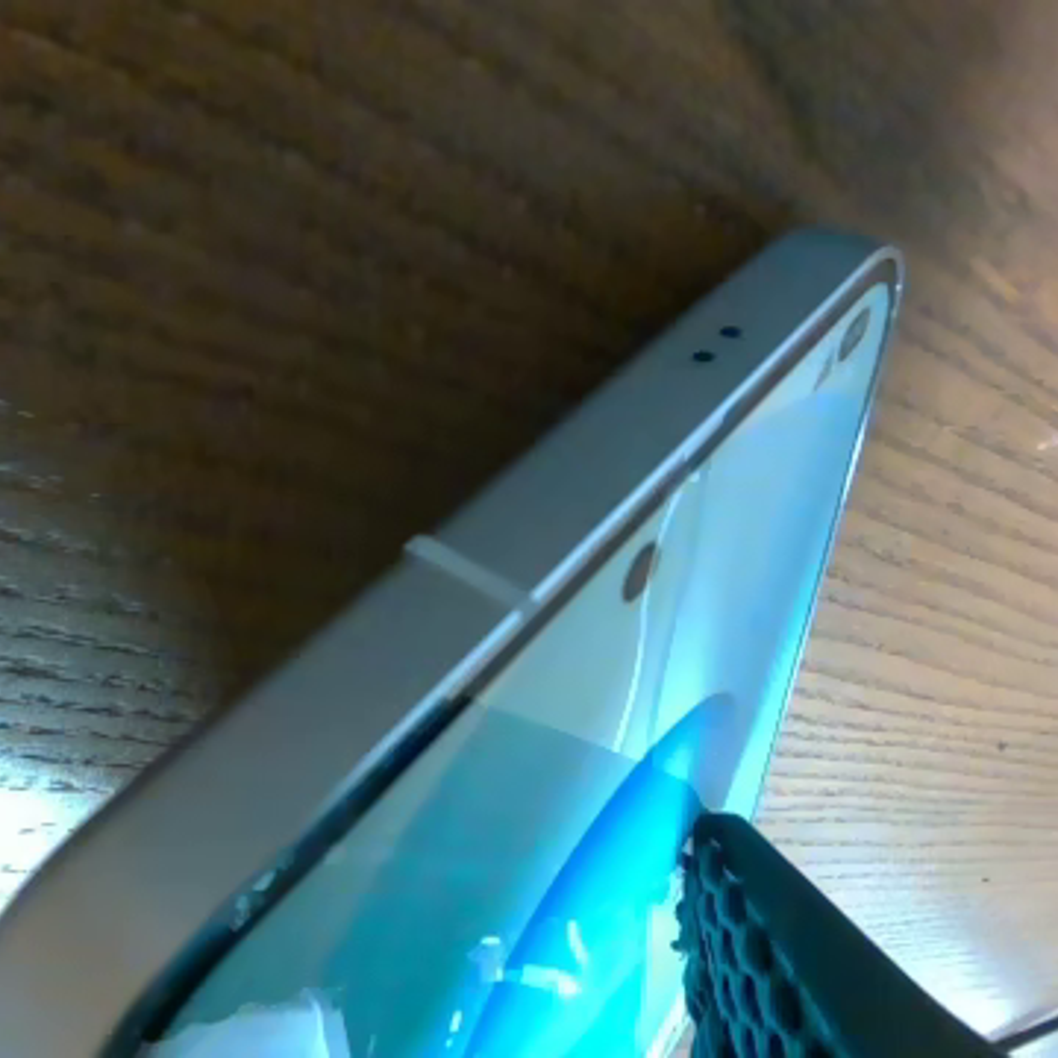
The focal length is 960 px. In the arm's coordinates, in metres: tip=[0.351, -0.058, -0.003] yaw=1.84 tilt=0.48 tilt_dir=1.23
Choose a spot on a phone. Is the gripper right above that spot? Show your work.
Phone: at (374, 880)
Spot straight below the gripper: (485, 867)
Error right in the image ≈ -0.013 m
Error up in the image ≈ 0.031 m
Image right, in the arm's axes = (cos(yaw), sin(yaw)) = (cos(1.84), sin(1.84)) = (-0.266, 0.964)
Image up, in the arm's axes = (-sin(yaw), cos(yaw)) = (-0.964, -0.266)
Move = error right × image right + error up × image up = -0.013 × (-0.266, 0.964) + 0.031 × (-0.964, -0.266) = (-0.026, -0.021) m
New position = tip + move = (0.351, -0.058) + (-0.026, -0.021) = (0.325, -0.079) m
Distance to move = √((-0.026)² + (-0.021)²) = 0.033 m
Lined up (within 0.02 m)? 0.033 ≥ 0.02, so no
